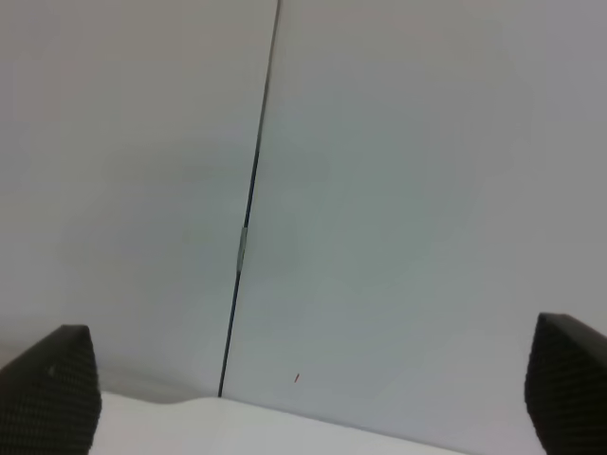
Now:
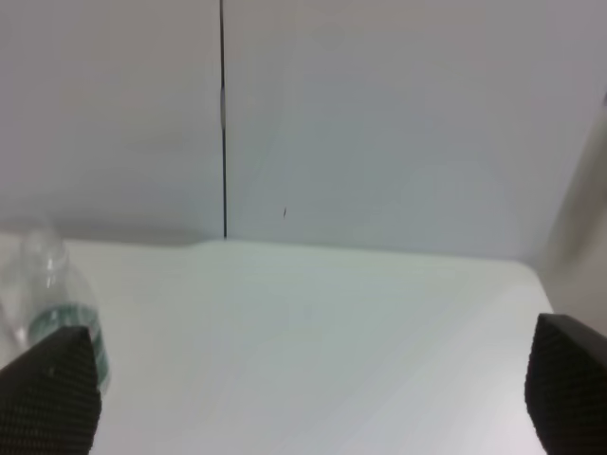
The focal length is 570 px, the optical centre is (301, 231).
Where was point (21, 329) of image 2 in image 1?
out of view
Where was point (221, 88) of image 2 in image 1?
[241, 223]
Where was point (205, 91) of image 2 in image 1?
[221, 223]
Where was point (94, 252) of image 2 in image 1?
hidden
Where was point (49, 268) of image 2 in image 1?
out of view
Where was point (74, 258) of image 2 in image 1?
hidden
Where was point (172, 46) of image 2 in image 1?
[189, 169]
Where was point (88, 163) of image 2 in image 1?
[68, 283]
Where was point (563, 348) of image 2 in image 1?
on the gripper
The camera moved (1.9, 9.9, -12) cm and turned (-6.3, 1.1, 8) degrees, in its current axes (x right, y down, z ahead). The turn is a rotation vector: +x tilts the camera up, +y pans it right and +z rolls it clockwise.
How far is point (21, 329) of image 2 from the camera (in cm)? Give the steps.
Same point in image 1: out of view, so can't triangulate
Depth by eye ≈ 56.2 cm
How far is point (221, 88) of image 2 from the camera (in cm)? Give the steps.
Same point in image 1: (241, 223)
Lens distortion: small
Corrected for the turn = (241, 223) rotated by (6.3, -1.1, -8) degrees = (225, 169)
Disparity in y = 169 − 88 = 81 px
Pixels from centre = 169 − 231 = -62 px
Depth = (focal length × move down − pixels from centre × move ahead) / disparity = (570 × 9.9 − (-62) × (-12)) / 81 = (5643 − 744) / 81 = 4899 / 81 = 60.5 cm
